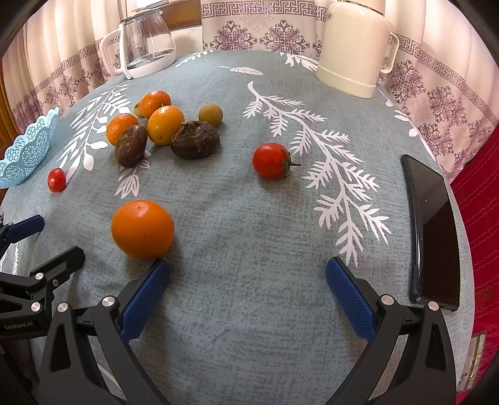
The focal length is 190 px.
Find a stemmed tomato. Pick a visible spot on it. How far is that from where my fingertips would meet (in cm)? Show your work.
Where the fingertips would meet: pixel (249, 258), depth ≈ 12.9 cm
Stemmed tomato: pixel (270, 159), depth ≈ 13.1 cm
Ahead = object depth - fingertip depth = 13.1 - 12.9 = 0.2 cm
Right of the fingertips ≈ 1.5 cm
Down from the fingertips ≈ -6.8 cm
Total distance = √(ahead² + right² + down²) = √(0.2² + 1.5² + (-6.8)²) = 7.0 cm
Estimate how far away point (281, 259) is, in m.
0.111
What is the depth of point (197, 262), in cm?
11.0
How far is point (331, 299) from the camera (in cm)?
9.5
